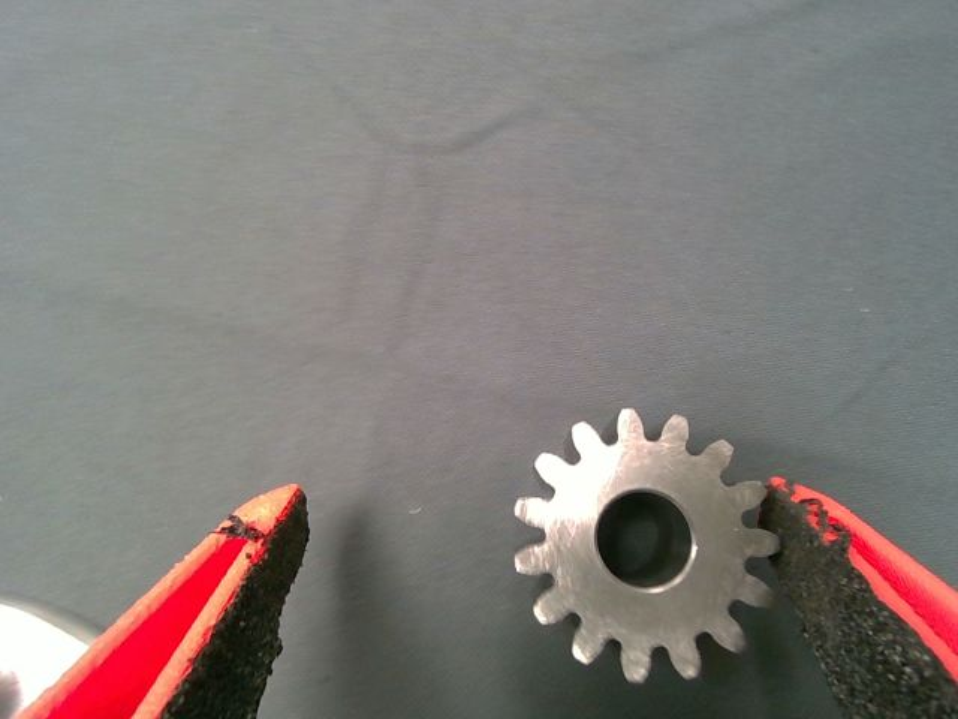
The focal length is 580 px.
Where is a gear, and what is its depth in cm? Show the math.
Pixel: (683, 605)
Edges: (529, 545), (777, 545)
Apparent span = 777 - 529 = 248 px
Real span ≈ 4.0 cm
Depth = focal length * real span / apparent span = 580 * 4.0 / 248 = 9.4 cm
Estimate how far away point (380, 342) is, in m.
0.13
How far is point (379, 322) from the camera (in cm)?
12.8
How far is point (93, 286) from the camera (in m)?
0.13
